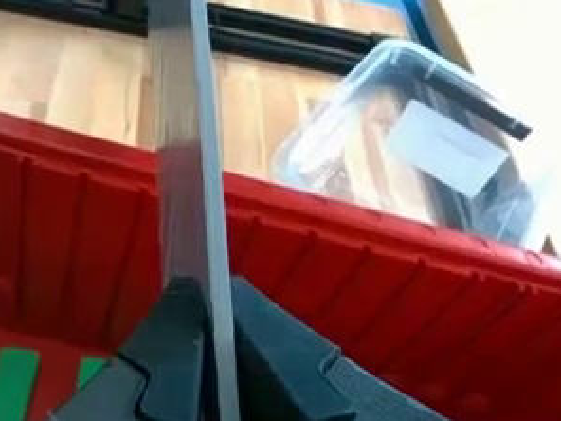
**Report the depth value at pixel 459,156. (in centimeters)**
66.3 cm or so.

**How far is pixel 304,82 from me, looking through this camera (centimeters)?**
It's about 77.2 cm away.

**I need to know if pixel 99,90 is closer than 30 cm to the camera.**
No

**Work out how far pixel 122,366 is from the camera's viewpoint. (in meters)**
Depth: 0.070 m.

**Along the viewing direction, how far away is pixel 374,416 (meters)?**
That's 0.064 m.

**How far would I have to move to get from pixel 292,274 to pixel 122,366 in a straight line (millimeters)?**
About 311 mm.

